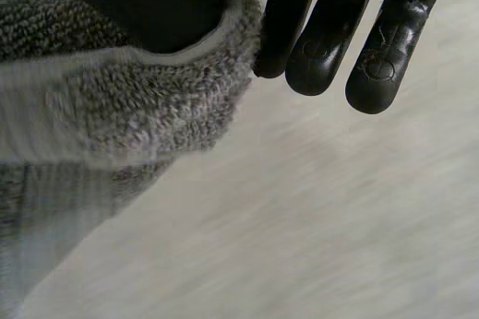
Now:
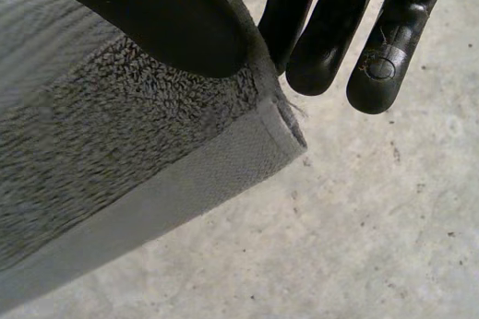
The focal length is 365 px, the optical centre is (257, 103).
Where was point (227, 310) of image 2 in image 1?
out of view
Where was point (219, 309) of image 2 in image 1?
out of view
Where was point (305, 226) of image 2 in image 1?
[393, 302]
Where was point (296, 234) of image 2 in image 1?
[383, 309]
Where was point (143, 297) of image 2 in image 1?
out of view
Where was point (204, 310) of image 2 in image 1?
out of view
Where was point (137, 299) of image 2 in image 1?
out of view
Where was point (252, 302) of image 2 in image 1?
out of view
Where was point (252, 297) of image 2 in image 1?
out of view
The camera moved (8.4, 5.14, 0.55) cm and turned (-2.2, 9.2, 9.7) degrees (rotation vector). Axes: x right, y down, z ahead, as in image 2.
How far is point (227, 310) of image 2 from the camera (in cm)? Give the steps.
Match in image 1: out of view, so can't triangulate
Depth ≈ 51.8 cm
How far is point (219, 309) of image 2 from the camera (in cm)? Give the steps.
Match in image 1: out of view, so can't triangulate
Depth ≈ 51.6 cm
